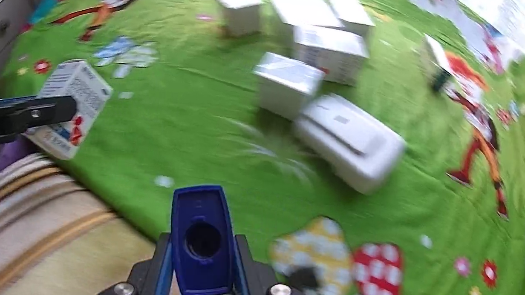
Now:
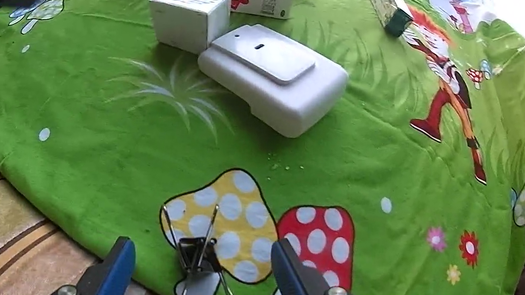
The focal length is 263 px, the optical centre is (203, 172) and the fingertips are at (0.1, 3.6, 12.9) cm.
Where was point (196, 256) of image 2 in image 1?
[295, 280]
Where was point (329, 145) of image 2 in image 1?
[387, 197]
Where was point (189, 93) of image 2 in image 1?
[287, 154]
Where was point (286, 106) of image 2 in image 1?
[361, 171]
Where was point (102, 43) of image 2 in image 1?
[203, 100]
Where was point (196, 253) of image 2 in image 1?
[295, 278]
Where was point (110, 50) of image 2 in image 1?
[213, 108]
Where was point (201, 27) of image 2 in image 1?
[296, 100]
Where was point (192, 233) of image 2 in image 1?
[294, 264]
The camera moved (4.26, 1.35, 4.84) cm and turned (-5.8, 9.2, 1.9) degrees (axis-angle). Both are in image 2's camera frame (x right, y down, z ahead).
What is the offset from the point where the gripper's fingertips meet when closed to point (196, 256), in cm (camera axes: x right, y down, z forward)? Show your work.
In image 1: (295, 280)
Lens distortion: too large to triangulate
Depth ≈ 12.0 cm
Right of the camera ≈ -0.4 cm
Down from the camera ≈ 4.0 cm
From the fingertips = (right, down, depth) − fingertips = (-0.4, 4.0, 12.0) − (0.1, 3.6, 12.9) = (-0.5, 0.4, -0.9) cm
Is that point where the fingertips would close? yes
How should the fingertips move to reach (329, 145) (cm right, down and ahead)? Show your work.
In image 1: (387, 197)
Lens distortion: too large to triangulate
Depth ≈ 14.9 cm
Right of the camera ≈ 7.8 cm
Down from the camera ≈ -1.7 cm
From the fingertips = (right, down, depth) − fingertips = (7.8, -1.7, 14.9) − (0.1, 3.6, 12.9) = (7.7, -5.3, 2.0) cm
Is that point where the fingertips would close? no
